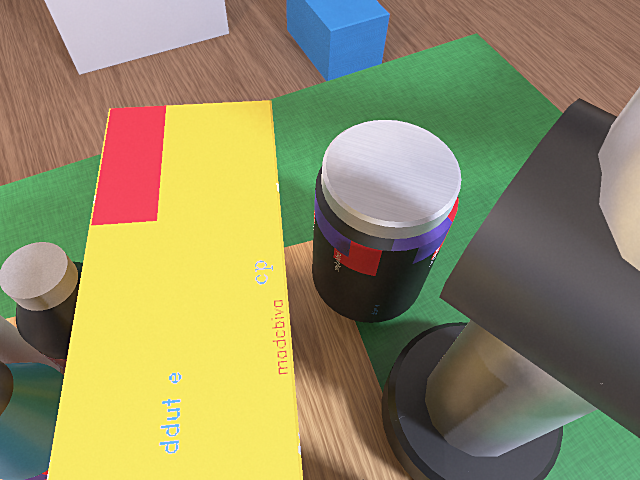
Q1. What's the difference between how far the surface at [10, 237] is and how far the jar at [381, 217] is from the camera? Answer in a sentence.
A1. Measured from the camera, the surface at [10, 237] sits behind the jar at [381, 217] by 133 mm.

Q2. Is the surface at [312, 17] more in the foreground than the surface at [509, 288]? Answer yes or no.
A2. no

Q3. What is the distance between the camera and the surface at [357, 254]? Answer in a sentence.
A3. From the lens, the surface at [357, 254] is about 274 mm away.

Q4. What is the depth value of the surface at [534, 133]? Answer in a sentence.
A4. From where the picture was taken, the surface at [534, 133] is about 462 mm away.

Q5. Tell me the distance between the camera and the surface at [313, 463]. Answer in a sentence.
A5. The estimated depth of the surface at [313, 463] from the camera is 302 mm.

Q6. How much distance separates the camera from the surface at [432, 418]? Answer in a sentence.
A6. Looking through the camera, the surface at [432, 418] is about 281 mm away.

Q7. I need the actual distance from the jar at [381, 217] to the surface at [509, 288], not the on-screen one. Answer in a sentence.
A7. A straight line from the jar at [381, 217] to the surface at [509, 288] would be 116 mm long.

